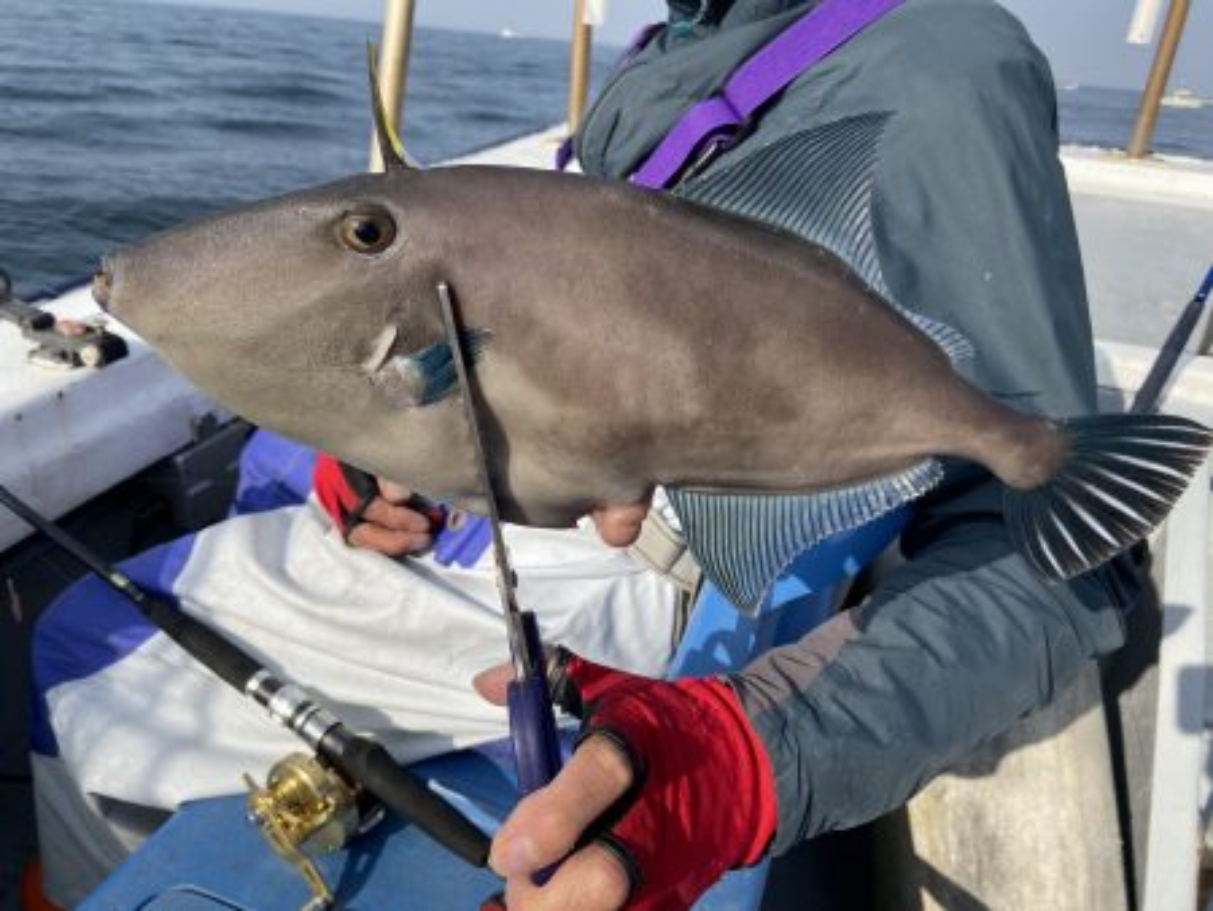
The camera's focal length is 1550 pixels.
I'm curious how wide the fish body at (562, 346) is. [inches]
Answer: Something like 4.6 in.
